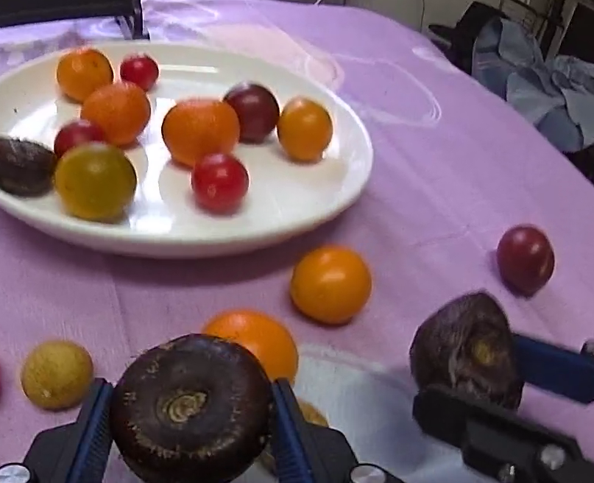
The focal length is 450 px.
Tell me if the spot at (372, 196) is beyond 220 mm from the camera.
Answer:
yes
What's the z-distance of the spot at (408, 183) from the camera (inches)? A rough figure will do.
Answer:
The camera is 13 in from the spot at (408, 183).
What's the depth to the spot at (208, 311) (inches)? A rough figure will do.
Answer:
It's about 8 in away.
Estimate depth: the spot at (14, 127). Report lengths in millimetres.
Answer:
It's 252 mm away.
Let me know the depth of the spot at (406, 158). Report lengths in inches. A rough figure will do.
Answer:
14 in, roughly.
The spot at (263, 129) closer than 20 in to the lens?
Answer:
yes
